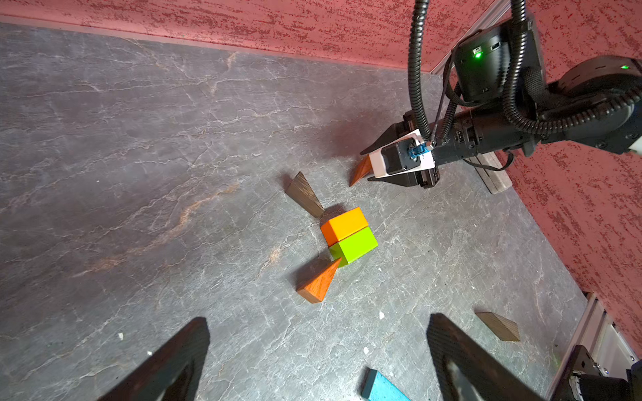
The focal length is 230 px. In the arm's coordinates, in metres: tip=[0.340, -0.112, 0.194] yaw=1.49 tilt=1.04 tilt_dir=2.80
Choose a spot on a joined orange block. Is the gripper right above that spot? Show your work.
Joined orange block: pixel (342, 226)
Spot straight below the gripper: (250, 331)
Offset right in the image ≈ 0.103 m
Offset up in the image ≈ 0.120 m
Image right, in the arm's axes = (cos(yaw), sin(yaw)) = (cos(1.49), sin(1.49)) = (0.081, 0.997)
Image up, in the arm's axes = (-sin(yaw), cos(yaw)) = (-0.997, 0.081)
Move = offset right · image right + offset up · image up = 0.103 · (0.081, 0.997) + 0.120 · (-0.997, 0.081) = (-0.111, 0.112) m
New position = tip + move = (0.340, -0.112) + (-0.111, 0.112) = (0.229, 0.000) m
Distance to move = √((-0.111)² + 0.112²) = 0.158 m
Lined up (within 0.02 m)? 0.158 ≥ 0.02, so no
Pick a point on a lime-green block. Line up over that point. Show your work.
Lime-green block: pixel (351, 248)
Spot straight below the gripper: (250, 331)
Offset right in the image ≈ 0.115 m
Offset up in the image ≈ 0.092 m
Image right, in the arm's axes = (cos(yaw), sin(yaw)) = (cos(1.49), sin(1.49)) = (0.081, 0.997)
Image up, in the arm's axes = (-sin(yaw), cos(yaw)) = (-0.997, 0.081)
Move = offset right · image right + offset up · image up = 0.115 · (0.081, 0.997) + 0.092 · (-0.997, 0.081) = (-0.082, 0.122) m
New position = tip + move = (0.340, -0.112) + (-0.082, 0.122) = (0.258, 0.010) m
Distance to move = √((-0.082)² + 0.122²) = 0.147 m
Already lined up (within 0.02 m)? 0.147 ≥ 0.02, so no
